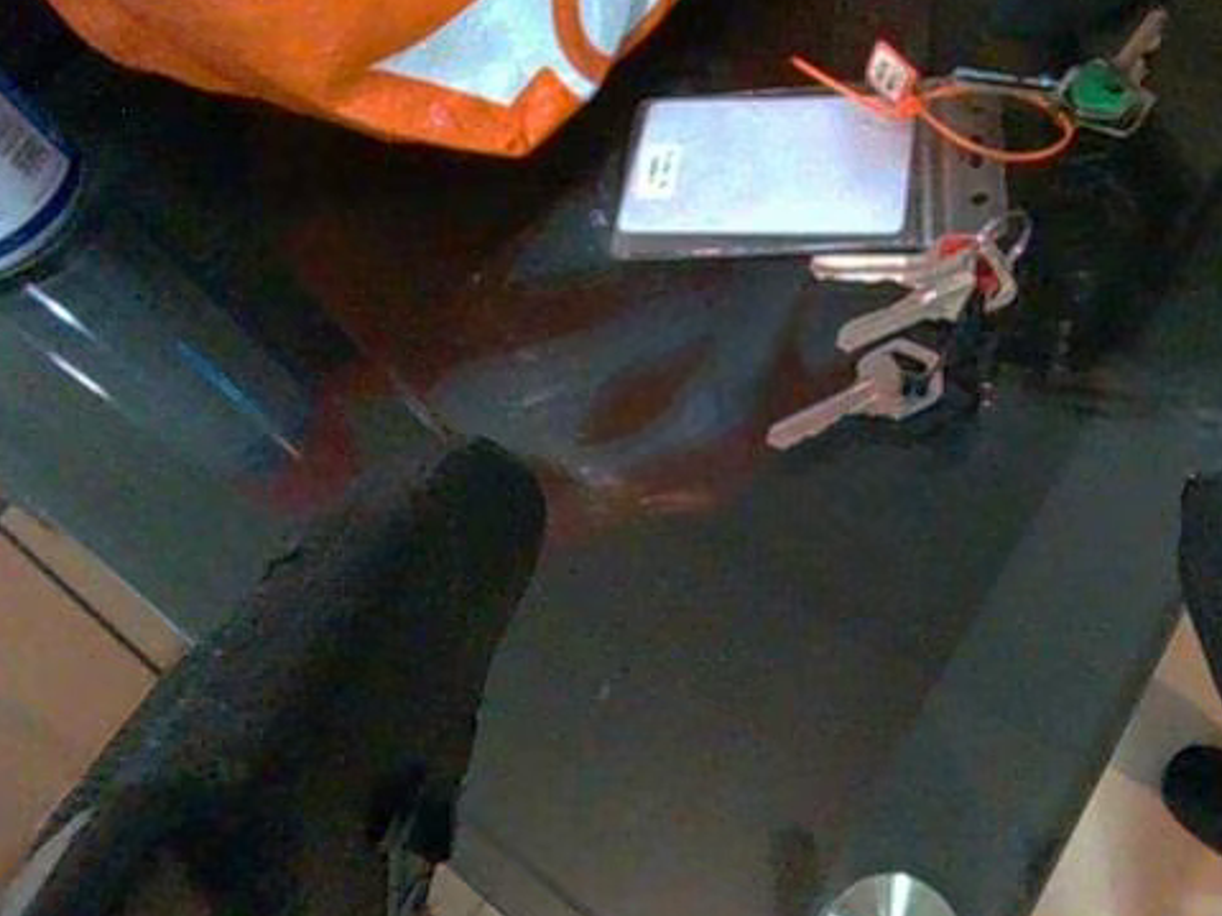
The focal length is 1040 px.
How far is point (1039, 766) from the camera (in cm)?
21.4
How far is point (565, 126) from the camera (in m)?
0.322
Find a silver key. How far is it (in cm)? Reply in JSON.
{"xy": [896, 386], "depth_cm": 25.0}
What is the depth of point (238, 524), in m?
0.271
